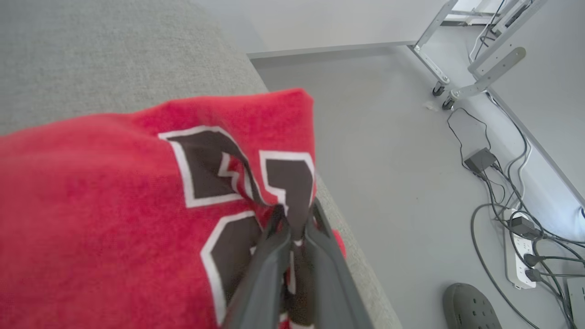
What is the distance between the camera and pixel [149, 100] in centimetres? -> About 17.6 centimetres.
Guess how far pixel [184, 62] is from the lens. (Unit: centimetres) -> About 21.4 centimetres.
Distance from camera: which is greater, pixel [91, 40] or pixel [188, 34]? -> Pixel [188, 34].
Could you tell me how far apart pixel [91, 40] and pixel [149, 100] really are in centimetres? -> About 9.3 centimetres.
